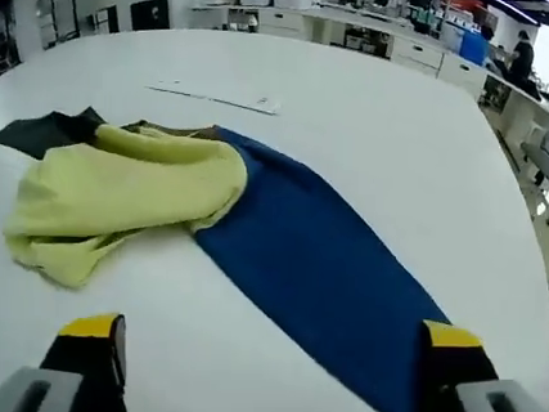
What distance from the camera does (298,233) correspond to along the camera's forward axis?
24.1 centimetres

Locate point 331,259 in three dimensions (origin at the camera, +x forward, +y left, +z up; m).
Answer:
(0.224, -0.048, -0.045)

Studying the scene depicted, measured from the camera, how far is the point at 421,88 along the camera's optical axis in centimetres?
60.9

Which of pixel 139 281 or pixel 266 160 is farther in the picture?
pixel 266 160

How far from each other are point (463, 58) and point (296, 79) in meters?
2.044

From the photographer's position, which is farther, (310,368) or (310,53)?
(310,53)

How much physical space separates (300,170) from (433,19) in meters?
5.685

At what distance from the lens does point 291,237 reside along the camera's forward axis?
0.238m

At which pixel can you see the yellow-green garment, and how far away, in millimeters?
(117,193), 223 millimeters

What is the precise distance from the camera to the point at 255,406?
0.142 m

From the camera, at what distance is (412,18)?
386.5 centimetres

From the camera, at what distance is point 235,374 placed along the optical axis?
15.7 cm

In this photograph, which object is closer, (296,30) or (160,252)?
(160,252)

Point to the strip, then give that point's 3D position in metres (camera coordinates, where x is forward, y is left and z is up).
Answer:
(214, 99), at (0.434, 0.103, 0.182)

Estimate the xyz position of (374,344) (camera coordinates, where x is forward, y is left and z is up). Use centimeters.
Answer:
(17.4, -7.5, -10.3)

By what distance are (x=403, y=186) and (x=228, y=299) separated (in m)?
0.244

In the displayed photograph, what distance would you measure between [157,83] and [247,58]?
0.838 feet

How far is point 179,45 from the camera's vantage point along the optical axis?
2.416 feet

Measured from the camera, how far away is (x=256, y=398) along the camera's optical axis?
0.146 m
